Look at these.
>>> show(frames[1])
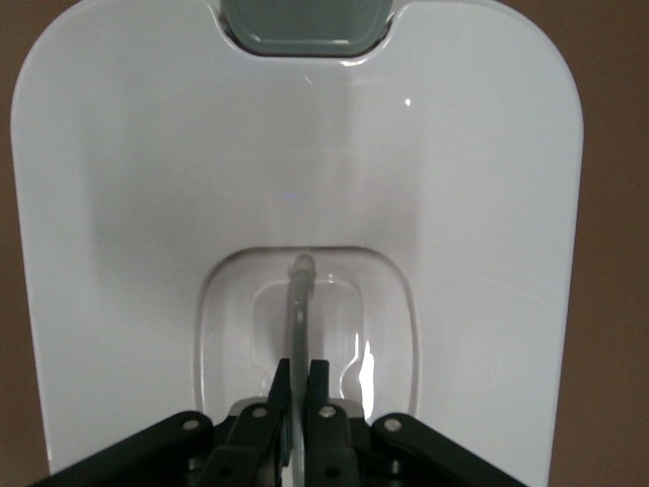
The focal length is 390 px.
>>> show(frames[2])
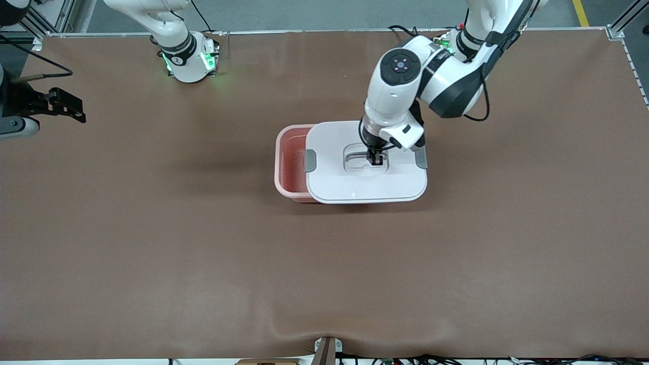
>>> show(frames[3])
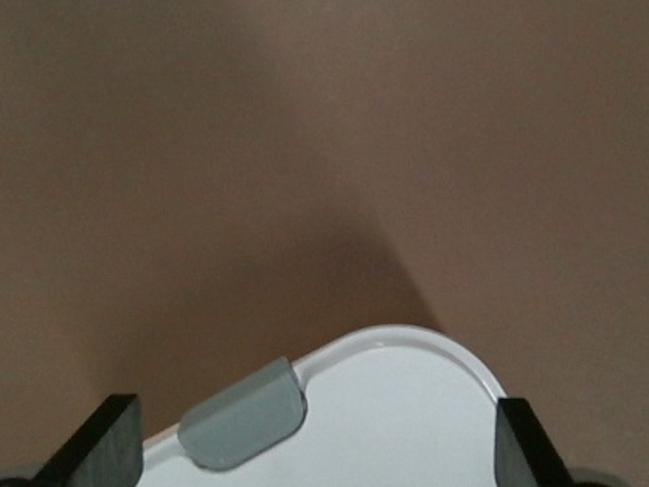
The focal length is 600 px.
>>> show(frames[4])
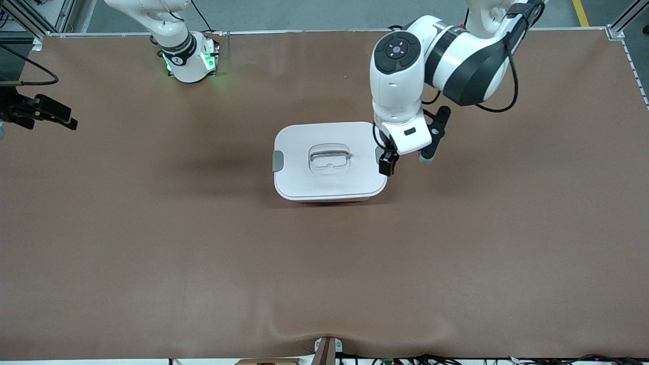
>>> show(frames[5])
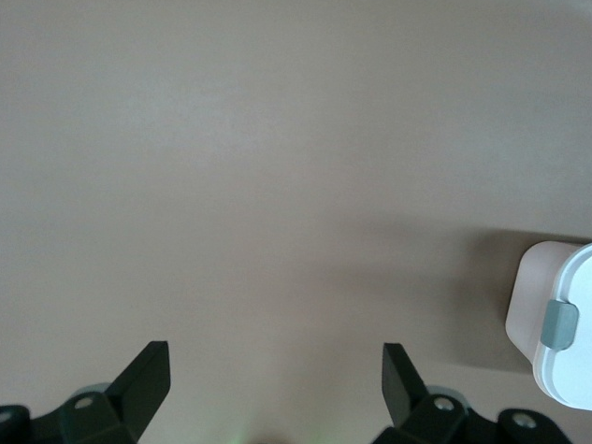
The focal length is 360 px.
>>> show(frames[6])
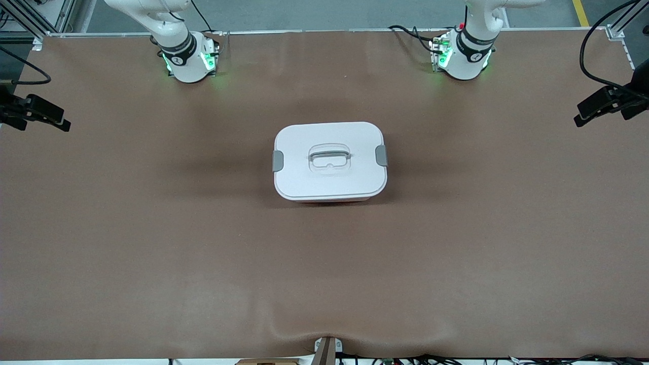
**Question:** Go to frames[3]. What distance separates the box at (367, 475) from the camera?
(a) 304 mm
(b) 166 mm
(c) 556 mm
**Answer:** a

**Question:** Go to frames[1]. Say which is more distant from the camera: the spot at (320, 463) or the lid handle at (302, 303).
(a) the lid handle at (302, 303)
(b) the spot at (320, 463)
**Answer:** a

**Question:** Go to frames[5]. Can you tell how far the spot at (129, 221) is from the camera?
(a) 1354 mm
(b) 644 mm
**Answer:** b

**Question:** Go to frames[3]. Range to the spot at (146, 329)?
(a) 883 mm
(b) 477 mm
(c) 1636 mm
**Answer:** b

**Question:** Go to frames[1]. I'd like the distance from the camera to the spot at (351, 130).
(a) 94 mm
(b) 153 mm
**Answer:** b

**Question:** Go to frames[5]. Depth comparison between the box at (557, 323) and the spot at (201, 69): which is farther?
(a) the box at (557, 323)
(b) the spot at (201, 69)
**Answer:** b

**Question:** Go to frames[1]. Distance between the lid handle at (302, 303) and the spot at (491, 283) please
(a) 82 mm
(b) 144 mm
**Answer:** a

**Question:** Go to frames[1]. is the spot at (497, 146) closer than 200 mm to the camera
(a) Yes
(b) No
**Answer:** a

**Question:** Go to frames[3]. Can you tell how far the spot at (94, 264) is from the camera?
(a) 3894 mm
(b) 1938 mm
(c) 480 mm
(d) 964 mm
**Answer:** c

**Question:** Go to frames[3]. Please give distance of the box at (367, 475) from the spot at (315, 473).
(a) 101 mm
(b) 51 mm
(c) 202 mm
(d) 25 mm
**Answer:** d

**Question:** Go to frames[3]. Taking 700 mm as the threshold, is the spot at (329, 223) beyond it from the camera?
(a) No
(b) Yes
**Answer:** a

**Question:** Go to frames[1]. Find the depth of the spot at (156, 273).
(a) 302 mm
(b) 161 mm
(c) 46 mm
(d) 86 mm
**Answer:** b

